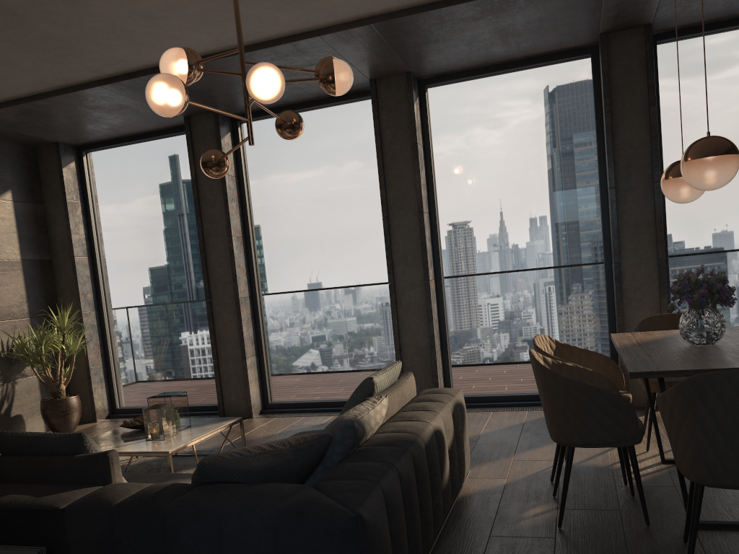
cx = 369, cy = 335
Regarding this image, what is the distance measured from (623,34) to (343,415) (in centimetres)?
414

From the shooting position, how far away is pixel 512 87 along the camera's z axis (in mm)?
5545

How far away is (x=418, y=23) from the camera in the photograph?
446cm

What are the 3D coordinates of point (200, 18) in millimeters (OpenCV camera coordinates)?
(-1102, -2066, 4151)

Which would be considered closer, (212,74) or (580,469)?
(580,469)

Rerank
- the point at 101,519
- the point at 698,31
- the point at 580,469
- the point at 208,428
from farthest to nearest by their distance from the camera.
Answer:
the point at 698,31 > the point at 208,428 > the point at 580,469 > the point at 101,519

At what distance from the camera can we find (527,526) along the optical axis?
3098mm

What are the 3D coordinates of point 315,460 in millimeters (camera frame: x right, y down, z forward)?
(-208, 479, 2439)

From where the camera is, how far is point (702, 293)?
3.11 metres

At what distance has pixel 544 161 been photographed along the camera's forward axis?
5.53 m

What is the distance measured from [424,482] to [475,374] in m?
3.40

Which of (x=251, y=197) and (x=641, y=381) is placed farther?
(x=251, y=197)

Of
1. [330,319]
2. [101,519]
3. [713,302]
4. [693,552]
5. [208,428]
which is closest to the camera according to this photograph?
[101,519]

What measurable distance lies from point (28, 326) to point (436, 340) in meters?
4.13

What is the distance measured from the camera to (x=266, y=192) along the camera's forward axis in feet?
20.9

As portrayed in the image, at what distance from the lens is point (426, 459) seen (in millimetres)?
2703

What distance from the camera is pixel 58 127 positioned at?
6153 millimetres

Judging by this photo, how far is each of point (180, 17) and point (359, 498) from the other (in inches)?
138

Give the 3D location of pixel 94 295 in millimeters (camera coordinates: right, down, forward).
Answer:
(-3041, -442, 7039)

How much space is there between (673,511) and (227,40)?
4.14m

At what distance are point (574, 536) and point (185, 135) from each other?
549 cm

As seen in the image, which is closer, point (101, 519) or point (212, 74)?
point (101, 519)

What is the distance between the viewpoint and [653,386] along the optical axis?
400 centimetres
